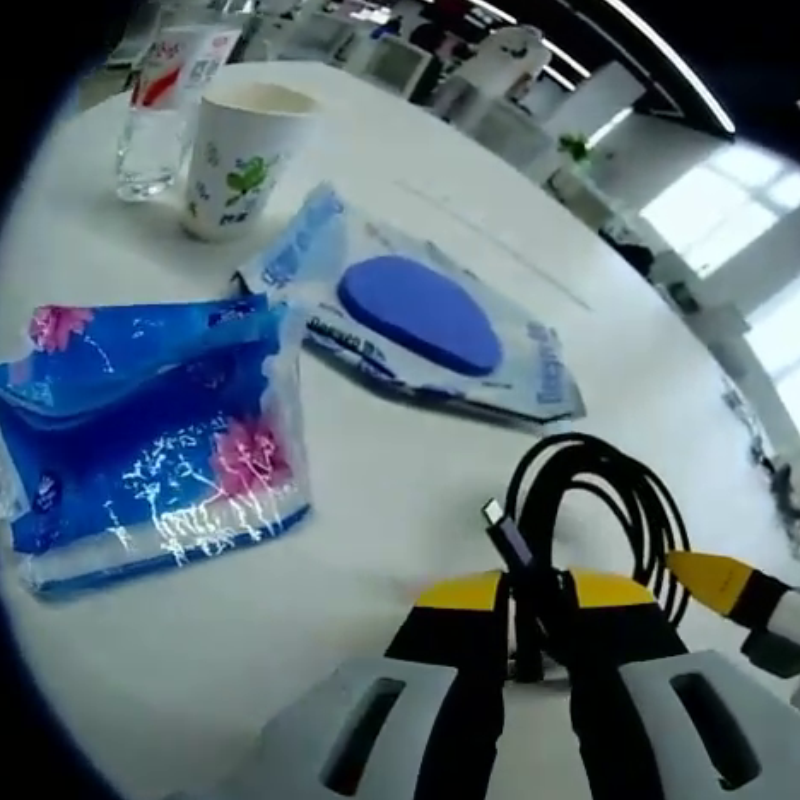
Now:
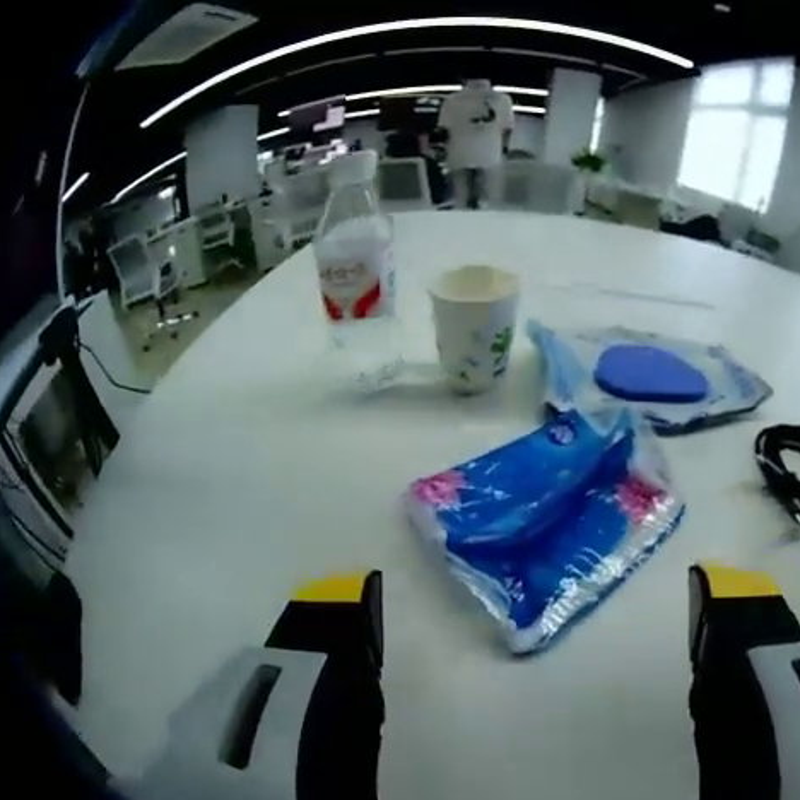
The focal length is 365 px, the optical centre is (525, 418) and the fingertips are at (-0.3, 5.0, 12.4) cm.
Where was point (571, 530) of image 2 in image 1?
[135, 453]
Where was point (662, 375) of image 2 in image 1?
[440, 319]
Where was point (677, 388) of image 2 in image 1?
[450, 346]
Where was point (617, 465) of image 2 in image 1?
[240, 390]
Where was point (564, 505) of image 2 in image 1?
[128, 407]
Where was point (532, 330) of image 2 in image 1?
[313, 194]
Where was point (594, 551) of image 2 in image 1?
[151, 499]
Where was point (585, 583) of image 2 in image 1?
[114, 539]
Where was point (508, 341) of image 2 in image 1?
[258, 181]
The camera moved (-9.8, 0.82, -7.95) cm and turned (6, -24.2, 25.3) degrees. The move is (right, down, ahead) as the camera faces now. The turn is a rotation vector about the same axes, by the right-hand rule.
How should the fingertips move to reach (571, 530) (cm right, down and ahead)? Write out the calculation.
Same point in image 1: (135, 453)
Lens distortion: too large to triangulate
Estimated depth ≈ 18.4 cm
Right of the camera ≈ 2.4 cm
Down from the camera ≈ 5.9 cm
Offset = (right, down, depth) - fingertips = (2.4, 5.9, 18.4) - (-0.3, 5.0, 12.4) = (2.7, 0.9, 6.0) cm
Is that point where the fingertips would close? no
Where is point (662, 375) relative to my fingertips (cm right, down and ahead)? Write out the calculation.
Same point in image 1: (440, 319)
Lens distortion: too large to triangulate
Estimated depth ≈ 29.8 cm
Right of the camera ≈ 11.8 cm
Down from the camera ≈ -3.7 cm
Offset = (right, down, depth) - fingertips = (11.8, -3.7, 29.8) - (-0.3, 5.0, 12.4) = (12.1, -8.7, 17.4) cm
Is that point where the fingertips would close? no
